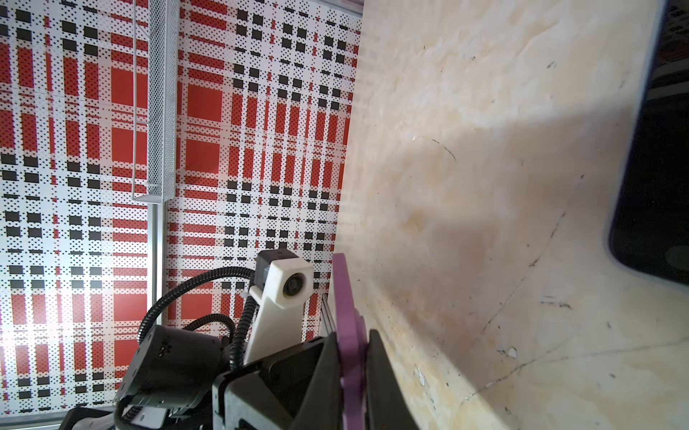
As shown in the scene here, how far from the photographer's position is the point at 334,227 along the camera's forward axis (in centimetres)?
69.8

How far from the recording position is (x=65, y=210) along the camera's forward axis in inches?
20.49

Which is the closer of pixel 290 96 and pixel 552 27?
pixel 552 27

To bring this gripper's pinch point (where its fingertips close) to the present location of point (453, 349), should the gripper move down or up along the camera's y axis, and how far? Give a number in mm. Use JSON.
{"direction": "down", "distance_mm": 62}

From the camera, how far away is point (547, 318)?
14.0cm

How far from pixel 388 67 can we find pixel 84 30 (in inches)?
24.10

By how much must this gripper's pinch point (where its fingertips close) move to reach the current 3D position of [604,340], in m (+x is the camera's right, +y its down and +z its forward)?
(0.123, 0.008, 0.021)

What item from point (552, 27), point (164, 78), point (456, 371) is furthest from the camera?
point (164, 78)

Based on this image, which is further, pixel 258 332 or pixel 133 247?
pixel 133 247

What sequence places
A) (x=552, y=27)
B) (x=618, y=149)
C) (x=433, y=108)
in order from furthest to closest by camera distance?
(x=433, y=108)
(x=552, y=27)
(x=618, y=149)

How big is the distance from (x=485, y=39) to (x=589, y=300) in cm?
19.4

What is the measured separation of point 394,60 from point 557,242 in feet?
1.10

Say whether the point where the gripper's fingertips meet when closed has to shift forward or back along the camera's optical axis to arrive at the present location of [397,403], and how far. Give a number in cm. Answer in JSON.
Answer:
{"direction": "back", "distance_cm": 3.2}

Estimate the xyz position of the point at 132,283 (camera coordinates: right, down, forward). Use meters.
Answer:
(-0.519, 0.166, 0.578)

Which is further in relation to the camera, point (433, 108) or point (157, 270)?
point (157, 270)

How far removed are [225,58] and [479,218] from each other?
2.066ft

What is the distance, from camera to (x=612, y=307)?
0.11 m

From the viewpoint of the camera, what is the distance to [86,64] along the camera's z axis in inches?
19.34

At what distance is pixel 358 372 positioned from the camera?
7.8 centimetres

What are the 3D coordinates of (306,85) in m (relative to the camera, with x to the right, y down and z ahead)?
(-0.107, -0.298, 0.616)

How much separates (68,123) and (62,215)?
18.3 centimetres

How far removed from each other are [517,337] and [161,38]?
0.71m

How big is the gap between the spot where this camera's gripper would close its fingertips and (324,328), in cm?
61.3

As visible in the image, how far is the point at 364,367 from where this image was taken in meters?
0.08

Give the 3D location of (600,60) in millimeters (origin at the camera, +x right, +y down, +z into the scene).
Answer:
(131, -73, 126)

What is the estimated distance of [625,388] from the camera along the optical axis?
10.7cm

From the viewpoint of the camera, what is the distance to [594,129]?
0.414 feet
